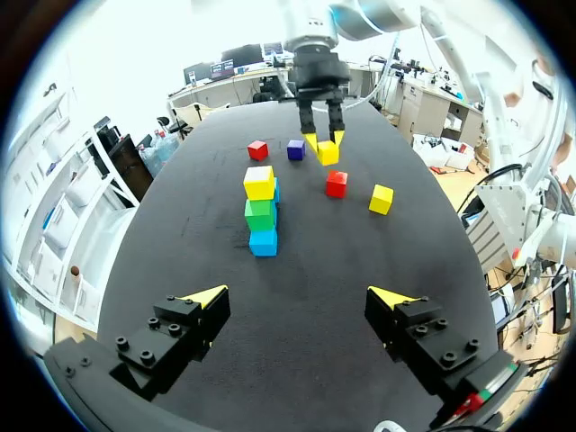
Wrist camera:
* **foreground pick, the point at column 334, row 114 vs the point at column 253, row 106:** the point at column 334, row 114
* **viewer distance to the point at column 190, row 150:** 18 inches
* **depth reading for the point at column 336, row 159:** 12 inches
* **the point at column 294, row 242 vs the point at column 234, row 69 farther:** the point at column 234, row 69
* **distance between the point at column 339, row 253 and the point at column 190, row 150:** 19 inches
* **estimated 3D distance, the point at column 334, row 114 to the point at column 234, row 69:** 101 inches
